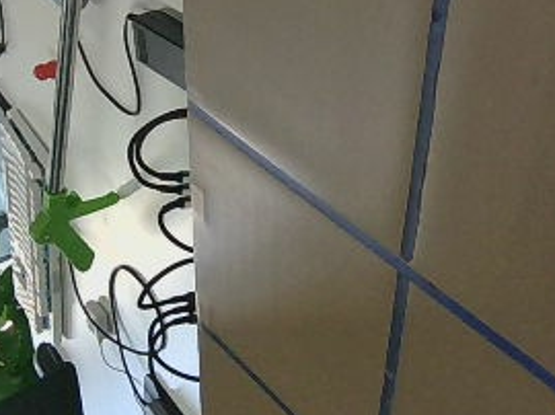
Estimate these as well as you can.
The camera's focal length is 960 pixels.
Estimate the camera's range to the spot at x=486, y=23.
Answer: 47.4 cm, roughly.
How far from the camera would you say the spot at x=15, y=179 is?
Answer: 134.6 cm.
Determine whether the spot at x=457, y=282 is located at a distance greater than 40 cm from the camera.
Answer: Yes
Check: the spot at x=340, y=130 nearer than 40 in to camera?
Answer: Yes
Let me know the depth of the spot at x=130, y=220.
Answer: Roughly 110.9 cm from the viewpoint.
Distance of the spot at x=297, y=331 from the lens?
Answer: Depth: 74.8 cm.
